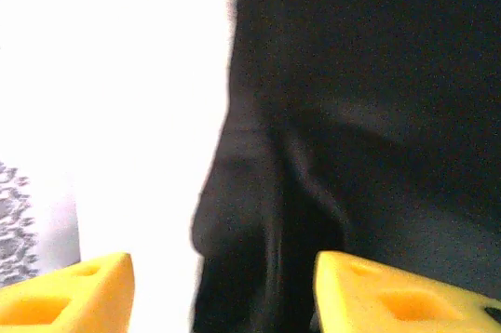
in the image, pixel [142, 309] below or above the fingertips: below
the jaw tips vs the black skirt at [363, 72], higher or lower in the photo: lower
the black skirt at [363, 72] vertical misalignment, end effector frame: 28 mm up
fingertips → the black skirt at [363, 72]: 103 mm
